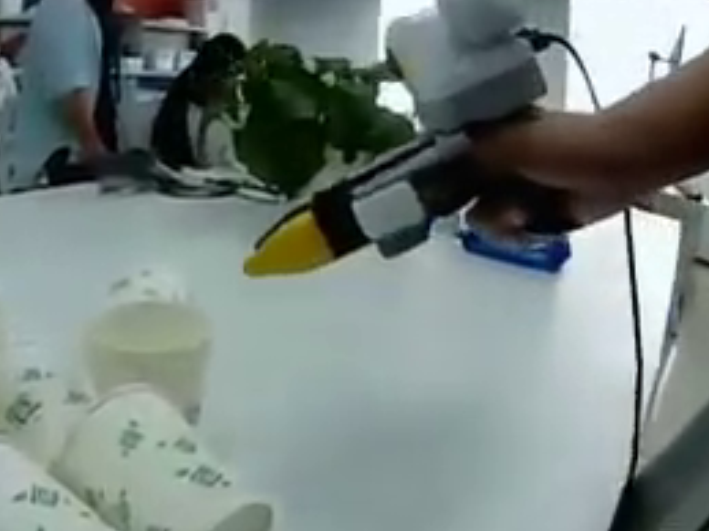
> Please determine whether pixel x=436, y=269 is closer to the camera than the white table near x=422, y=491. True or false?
False.
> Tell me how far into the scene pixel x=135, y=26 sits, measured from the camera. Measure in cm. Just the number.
411.8
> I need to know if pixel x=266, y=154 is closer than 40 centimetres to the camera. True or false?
False.
